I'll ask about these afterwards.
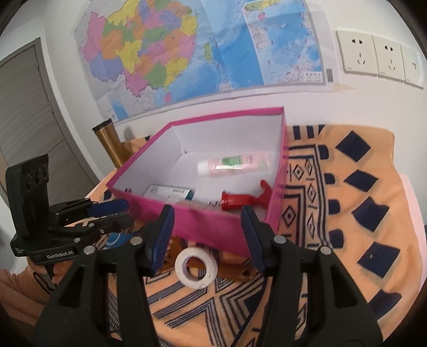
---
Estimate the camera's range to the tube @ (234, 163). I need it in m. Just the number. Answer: 0.356
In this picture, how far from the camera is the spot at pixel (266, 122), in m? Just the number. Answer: 0.304
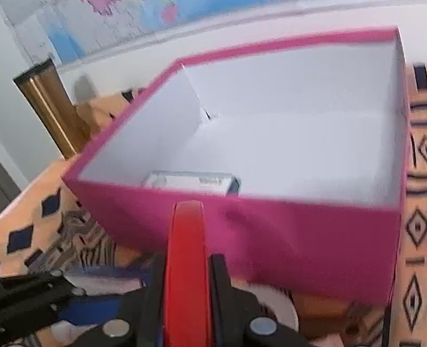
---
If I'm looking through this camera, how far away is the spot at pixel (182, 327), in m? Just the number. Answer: 0.087
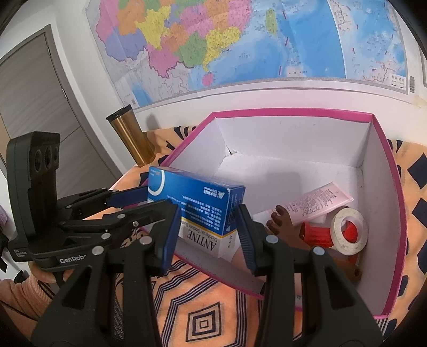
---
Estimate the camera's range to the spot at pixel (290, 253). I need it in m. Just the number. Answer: 0.063
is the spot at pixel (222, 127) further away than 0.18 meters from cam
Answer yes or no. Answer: yes
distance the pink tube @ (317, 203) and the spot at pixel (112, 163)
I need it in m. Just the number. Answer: 1.515
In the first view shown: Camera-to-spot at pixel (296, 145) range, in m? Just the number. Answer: 0.309
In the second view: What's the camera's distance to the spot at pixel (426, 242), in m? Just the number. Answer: 0.218
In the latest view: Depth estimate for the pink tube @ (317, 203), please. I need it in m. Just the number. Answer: 0.173
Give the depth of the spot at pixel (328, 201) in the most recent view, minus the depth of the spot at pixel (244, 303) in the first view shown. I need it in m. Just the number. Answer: 0.027
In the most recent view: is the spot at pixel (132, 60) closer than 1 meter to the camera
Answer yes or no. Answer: yes
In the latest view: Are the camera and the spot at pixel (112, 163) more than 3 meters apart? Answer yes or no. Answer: no
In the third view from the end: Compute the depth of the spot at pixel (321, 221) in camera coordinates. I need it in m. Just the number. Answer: 0.188
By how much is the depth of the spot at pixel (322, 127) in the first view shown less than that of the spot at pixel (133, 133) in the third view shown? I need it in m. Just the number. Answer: 0.183
